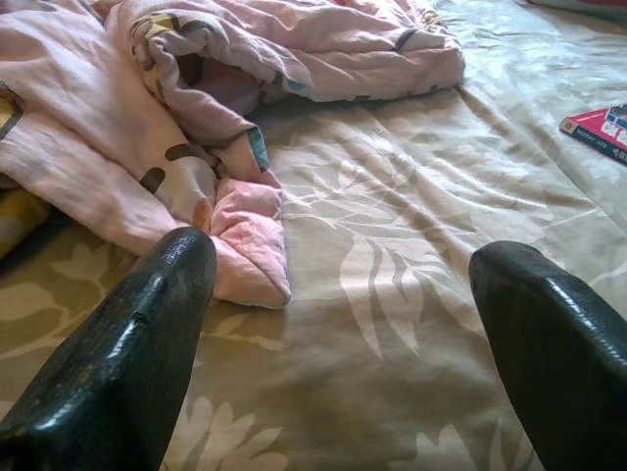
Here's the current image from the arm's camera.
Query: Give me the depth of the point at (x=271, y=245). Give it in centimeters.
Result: 23.2 centimeters
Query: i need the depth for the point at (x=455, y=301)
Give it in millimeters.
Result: 234 millimeters
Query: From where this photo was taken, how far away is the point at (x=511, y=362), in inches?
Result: 3.3 inches
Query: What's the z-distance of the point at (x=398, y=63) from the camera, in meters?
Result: 0.402 meters
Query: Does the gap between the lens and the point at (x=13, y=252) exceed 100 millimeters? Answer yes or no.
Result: Yes
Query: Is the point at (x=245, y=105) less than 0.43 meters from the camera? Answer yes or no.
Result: Yes
